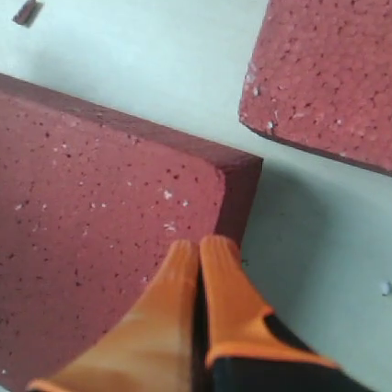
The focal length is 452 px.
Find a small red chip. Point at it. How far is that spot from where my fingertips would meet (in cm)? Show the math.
Where the fingertips would meet: at (202, 273), depth ~ 12.0 cm
Small red chip: at (25, 10), depth ~ 26.4 cm
Ahead = object depth - fingertip depth = 26.4 - 12.0 = 14.4 cm
Right of the fingertips ~ -10.3 cm
Down from the fingertips ~ -11.4 cm
Distance = sqrt(ahead**2 + right**2 + down**2) = sqrt(14.4**2 + (-10.3)**2 + (-11.4)**2) = 21.1 cm
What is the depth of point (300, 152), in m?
0.21
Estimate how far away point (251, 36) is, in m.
0.22
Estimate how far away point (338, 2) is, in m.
0.16
